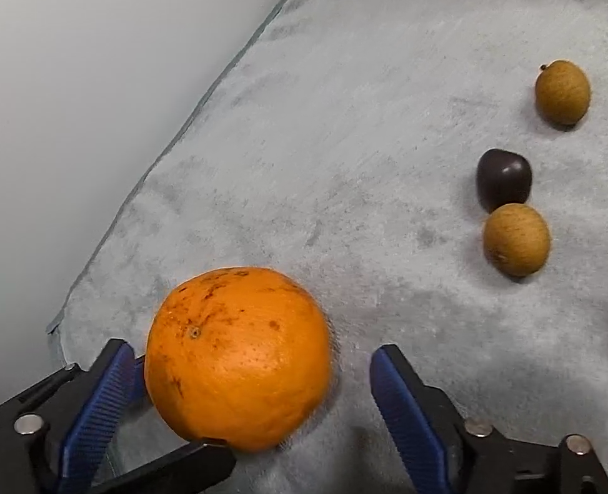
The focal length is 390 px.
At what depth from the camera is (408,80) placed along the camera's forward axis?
0.616 ft

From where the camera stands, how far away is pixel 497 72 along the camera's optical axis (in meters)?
0.163

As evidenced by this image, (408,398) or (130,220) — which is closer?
(408,398)

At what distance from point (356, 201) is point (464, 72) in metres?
0.092

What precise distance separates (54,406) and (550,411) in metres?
0.148

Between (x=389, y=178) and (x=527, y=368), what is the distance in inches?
3.97

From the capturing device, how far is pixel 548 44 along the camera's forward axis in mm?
151

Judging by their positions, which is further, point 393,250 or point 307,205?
point 307,205

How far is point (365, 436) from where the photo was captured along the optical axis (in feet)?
0.421

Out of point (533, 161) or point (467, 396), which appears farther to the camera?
point (533, 161)

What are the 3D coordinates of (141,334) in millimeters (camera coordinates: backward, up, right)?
(-201, -50, -91)

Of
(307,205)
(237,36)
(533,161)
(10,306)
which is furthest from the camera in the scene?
(237,36)

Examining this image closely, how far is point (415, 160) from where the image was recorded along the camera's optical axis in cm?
16.8

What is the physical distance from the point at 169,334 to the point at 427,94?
0.163 metres

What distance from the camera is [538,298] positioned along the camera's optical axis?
0.394 ft

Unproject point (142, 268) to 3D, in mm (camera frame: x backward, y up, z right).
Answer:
(-225, -13, -100)

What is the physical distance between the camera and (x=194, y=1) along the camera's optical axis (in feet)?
0.786

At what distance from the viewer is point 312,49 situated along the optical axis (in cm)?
23.6

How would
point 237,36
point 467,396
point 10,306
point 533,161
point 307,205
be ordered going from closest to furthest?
point 467,396, point 533,161, point 307,205, point 10,306, point 237,36

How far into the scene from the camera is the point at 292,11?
0.267m

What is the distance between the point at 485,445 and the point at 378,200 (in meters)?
0.118

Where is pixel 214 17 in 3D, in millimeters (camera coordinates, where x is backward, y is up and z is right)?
(-257, 180, -64)

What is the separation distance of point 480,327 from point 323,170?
107 mm
